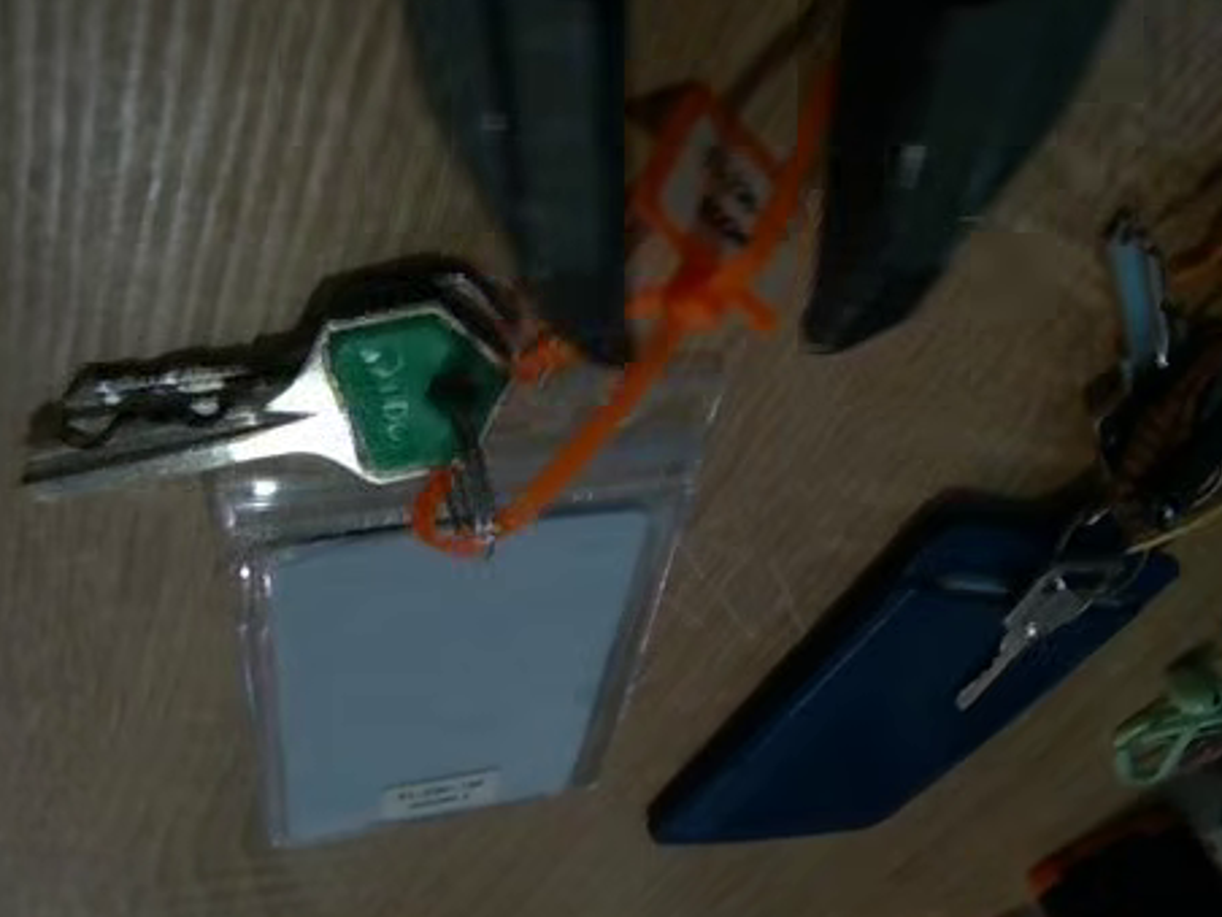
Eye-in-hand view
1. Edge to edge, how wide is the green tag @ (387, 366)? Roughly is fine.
0.02 m
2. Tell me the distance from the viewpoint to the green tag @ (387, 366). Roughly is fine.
0.13 m
